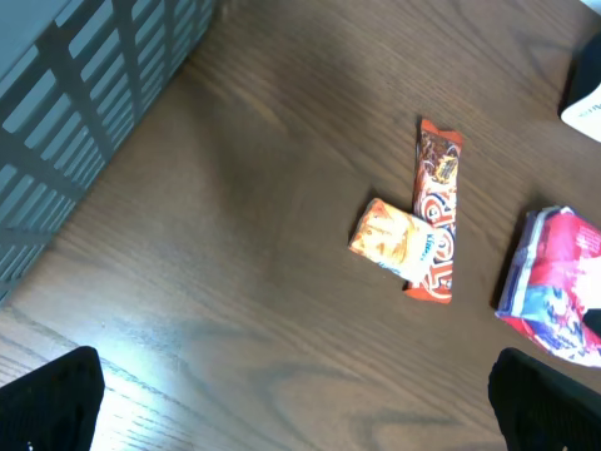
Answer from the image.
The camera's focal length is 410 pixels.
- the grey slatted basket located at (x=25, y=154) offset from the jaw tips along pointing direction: 10.6 cm
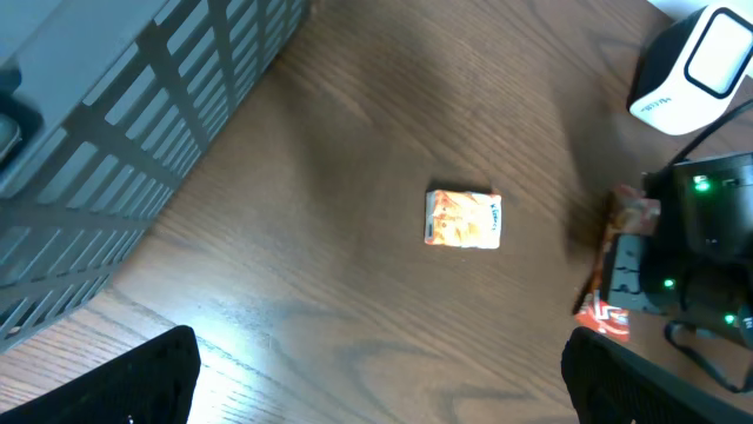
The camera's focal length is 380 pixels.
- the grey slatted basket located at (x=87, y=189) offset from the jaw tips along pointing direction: 8.9 cm
